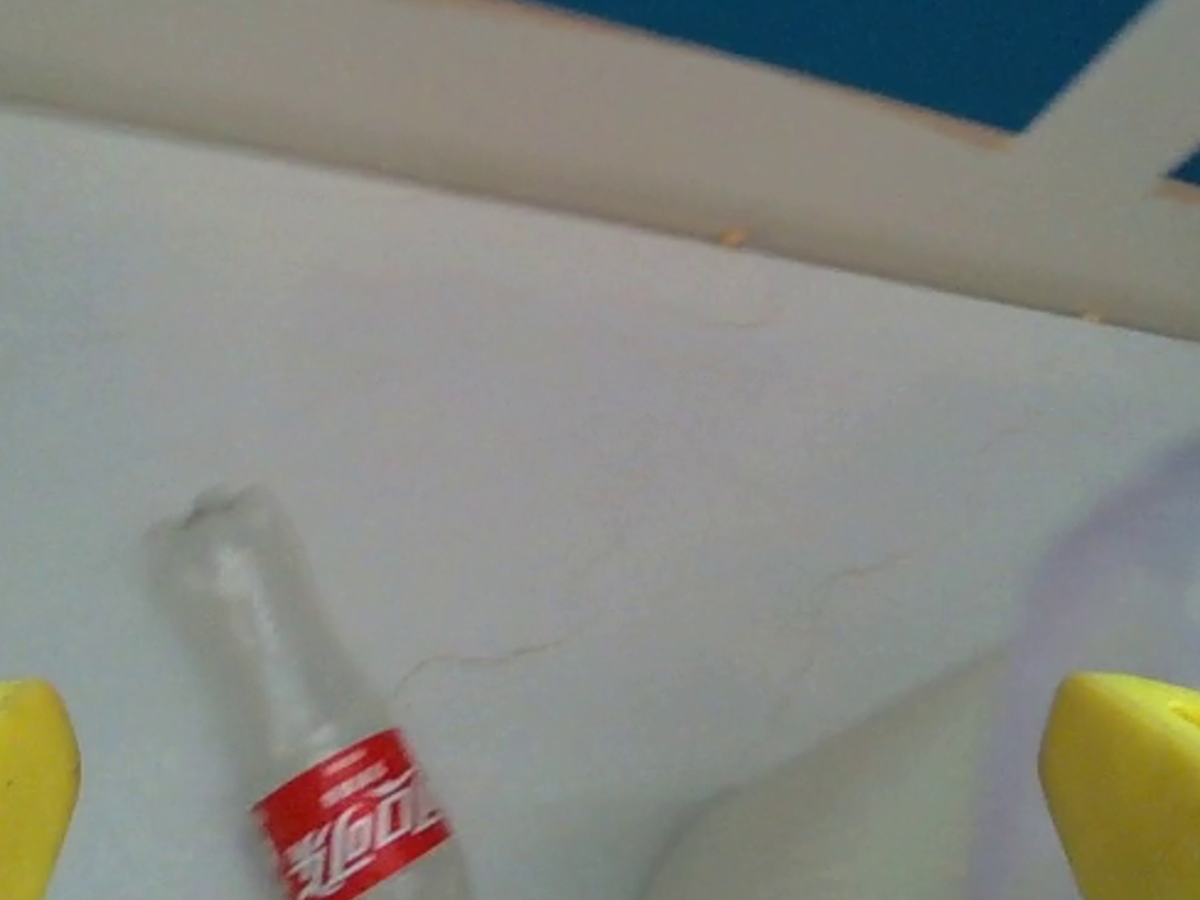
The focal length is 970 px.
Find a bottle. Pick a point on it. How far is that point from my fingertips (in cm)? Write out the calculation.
Where the fingertips would meet: at (555, 727), depth ≈ 9.4 cm
Bottle: at (372, 871), depth ≈ 32.5 cm
Ahead = object depth − fingertip depth = 32.5 − 9.4 = 23.1 cm
Right of the fingertips ≈ -5.8 cm
Down from the fingertips ≈ 13.6 cm
Distance = √(ahead² + right² + down²) = √(23.1² + (-5.8)² + 13.6²) = 27.4 cm
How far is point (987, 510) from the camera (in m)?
0.59
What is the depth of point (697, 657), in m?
0.47
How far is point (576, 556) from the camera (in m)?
0.48
